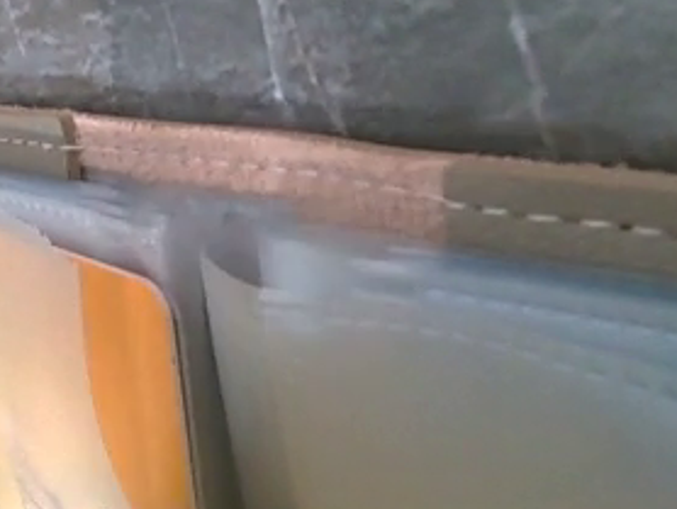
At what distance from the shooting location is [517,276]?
62 millimetres

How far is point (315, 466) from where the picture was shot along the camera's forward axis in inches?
3.05

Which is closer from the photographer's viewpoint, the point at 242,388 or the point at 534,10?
the point at 534,10

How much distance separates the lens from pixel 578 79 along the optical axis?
0.196ft

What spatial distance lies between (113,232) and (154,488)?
24mm

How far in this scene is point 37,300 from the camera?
0.096 meters

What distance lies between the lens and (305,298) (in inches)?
2.87

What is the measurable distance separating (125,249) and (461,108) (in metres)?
0.033

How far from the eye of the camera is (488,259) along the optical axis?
0.213 ft

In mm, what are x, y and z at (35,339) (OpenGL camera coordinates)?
(-32, -9, -98)

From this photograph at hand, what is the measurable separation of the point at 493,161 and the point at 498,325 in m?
0.011

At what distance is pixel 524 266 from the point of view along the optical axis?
6.3 centimetres

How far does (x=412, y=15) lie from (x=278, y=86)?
14 mm

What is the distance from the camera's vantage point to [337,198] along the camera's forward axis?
0.073 m

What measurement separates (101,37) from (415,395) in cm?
4.6

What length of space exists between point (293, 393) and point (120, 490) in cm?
2.7

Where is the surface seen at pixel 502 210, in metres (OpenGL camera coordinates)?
(0.010, 0.003, -0.064)

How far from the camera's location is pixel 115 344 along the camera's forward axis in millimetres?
87

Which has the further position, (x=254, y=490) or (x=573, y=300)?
(x=254, y=490)

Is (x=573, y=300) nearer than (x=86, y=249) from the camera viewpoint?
Yes

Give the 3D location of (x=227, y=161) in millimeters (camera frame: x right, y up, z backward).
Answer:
(-9, 8, -80)
